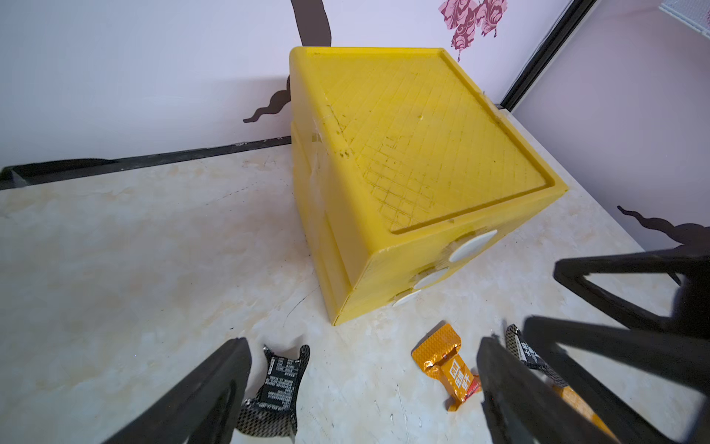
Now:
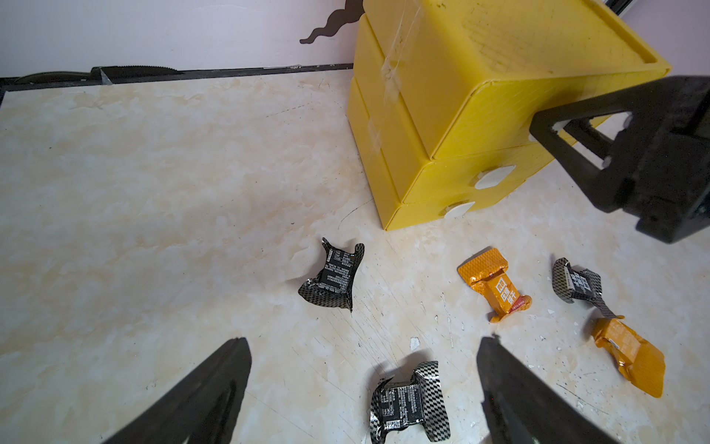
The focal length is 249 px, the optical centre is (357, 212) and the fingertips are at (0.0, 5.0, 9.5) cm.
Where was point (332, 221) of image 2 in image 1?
[277, 319]
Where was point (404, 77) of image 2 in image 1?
[325, 201]
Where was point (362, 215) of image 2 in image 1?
[309, 306]
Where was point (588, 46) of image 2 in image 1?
[493, 172]
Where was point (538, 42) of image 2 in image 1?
[445, 176]
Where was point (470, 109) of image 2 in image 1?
[375, 264]
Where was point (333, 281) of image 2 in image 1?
[274, 399]
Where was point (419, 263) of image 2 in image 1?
[371, 353]
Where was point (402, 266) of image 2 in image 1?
[353, 361]
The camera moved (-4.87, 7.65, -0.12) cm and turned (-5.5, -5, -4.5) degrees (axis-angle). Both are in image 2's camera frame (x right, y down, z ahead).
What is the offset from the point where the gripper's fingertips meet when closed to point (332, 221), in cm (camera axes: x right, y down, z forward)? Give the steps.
In image 1: (277, 319)
Lens distortion: small, but non-square pixels can throw off triangulation
Depth ≈ 33.5 cm
Right of the camera = (x − centre x) × depth ÷ focal length = (332 − 357) × 33.5 ÷ 249 = -3.4 cm
Down from the camera = (y − centre y) × depth ÷ focal length = (221 − 212) × 33.5 ÷ 249 = 1.2 cm
Offset = (right, down, depth) − fingertips = (-3.4, 1.2, 33.5) − (0.0, 5.0, 9.5) = (-3.4, -3.8, 24.0) cm
Between the fingers? no
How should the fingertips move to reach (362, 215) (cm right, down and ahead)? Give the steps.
In image 1: (309, 306)
Lens distortion: small, but non-square pixels can throw off triangulation
Depth ≈ 34.7 cm
Right of the camera = (x − centre x) × depth ÷ focal length = (362 − 357) × 34.7 ÷ 249 = 0.7 cm
Down from the camera = (y − centre y) × depth ÷ focal length = (215 − 212) × 34.7 ÷ 249 = 0.4 cm
Offset = (right, down, depth) − fingertips = (0.7, 0.4, 34.7) − (0.0, 5.0, 9.5) = (0.7, -4.6, 25.2) cm
Between the fingers? no
